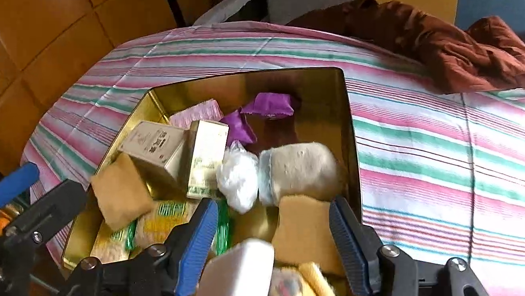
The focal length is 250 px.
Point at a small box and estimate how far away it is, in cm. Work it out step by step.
Location: (210, 134)
Endpoints: (191, 159), (222, 160)
Apparent size = √((222 - 191)² + (160 - 159)²) = 31 px
Actual size ≈ 2.9 cm
Distance = focal length · actual size / apparent size = 250 · 2.9 / 31 = 23.4 cm
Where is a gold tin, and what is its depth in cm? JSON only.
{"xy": [323, 116], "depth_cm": 29.3}
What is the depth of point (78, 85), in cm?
58.4
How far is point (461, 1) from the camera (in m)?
0.557
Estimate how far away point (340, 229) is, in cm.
9.9
